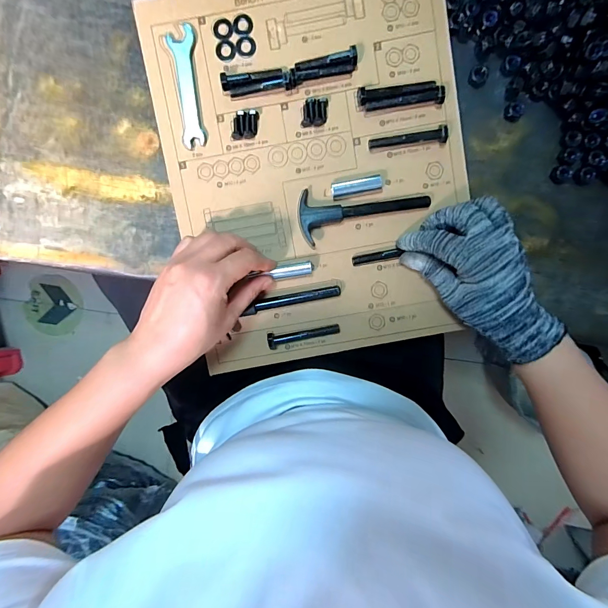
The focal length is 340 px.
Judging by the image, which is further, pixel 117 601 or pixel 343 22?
pixel 343 22

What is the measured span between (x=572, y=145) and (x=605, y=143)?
28 mm

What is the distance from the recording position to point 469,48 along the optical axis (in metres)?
0.34

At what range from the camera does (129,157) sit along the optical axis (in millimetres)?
357

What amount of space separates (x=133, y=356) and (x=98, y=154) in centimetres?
22.5

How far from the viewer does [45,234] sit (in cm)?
36.6

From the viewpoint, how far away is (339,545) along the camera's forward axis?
200mm

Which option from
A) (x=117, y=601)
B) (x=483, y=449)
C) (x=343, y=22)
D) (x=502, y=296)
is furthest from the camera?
(x=483, y=449)

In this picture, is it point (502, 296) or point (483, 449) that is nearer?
point (502, 296)

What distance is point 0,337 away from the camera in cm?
115.1

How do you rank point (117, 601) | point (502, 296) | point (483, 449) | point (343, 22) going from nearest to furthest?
point (117, 601), point (502, 296), point (343, 22), point (483, 449)

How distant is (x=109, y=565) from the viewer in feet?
0.66

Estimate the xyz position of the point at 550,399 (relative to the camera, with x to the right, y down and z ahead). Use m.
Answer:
(0.230, 0.089, 0.318)

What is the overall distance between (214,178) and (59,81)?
0.613 feet

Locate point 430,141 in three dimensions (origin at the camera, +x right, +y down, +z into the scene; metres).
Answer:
(0.127, -0.163, 0.342)

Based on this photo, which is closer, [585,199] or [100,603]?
[100,603]

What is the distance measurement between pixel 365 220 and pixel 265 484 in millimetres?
259

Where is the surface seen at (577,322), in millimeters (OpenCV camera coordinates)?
(292, 20, 363)

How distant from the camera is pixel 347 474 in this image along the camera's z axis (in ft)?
0.76

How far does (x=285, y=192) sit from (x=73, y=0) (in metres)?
0.28

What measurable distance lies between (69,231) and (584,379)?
0.53 metres

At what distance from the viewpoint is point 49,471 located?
281 millimetres

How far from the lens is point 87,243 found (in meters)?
0.37
